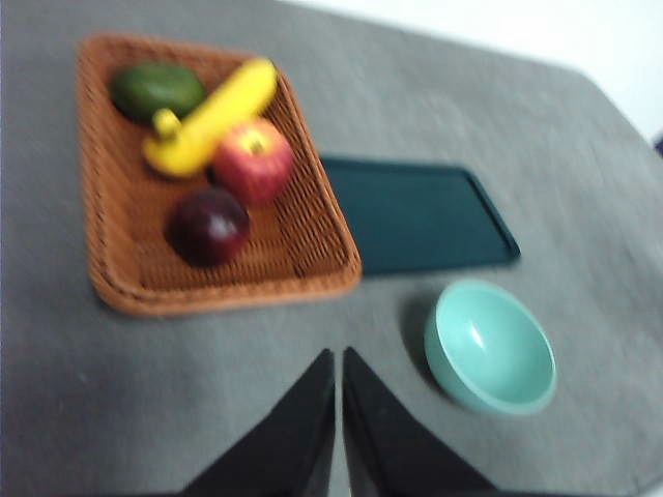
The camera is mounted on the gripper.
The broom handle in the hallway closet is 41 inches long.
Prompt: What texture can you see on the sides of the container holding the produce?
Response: A woven texture

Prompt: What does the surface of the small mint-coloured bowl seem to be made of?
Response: It looks like smooth plastic or a similar glossy material.

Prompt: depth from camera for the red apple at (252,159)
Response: 39.0 centimeters

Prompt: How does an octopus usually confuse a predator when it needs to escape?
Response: It squirts a cloud of dark ink into the water.

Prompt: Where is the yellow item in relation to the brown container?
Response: Inside it

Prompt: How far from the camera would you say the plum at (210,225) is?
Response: 34.6 centimeters

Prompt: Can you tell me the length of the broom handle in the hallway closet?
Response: 41 inches

